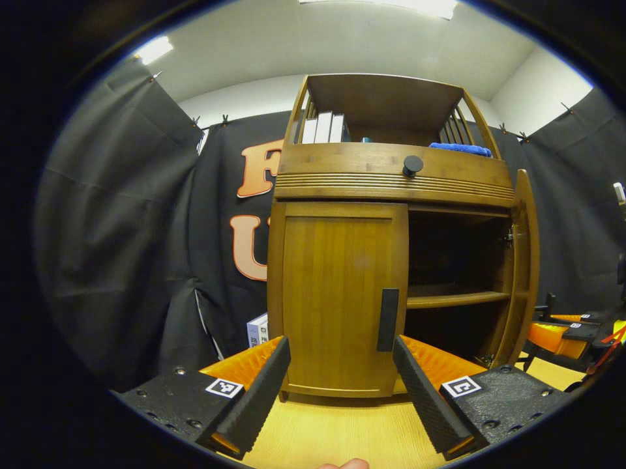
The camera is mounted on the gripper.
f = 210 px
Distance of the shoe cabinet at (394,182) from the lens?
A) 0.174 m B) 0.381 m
B)
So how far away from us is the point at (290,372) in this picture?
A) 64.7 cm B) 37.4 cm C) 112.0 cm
B)
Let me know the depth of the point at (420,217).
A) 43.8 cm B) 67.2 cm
A)
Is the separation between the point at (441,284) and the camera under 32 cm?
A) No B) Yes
A)
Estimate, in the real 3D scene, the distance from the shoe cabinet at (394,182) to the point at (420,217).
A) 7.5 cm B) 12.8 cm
B)
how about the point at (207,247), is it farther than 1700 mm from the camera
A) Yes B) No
B)
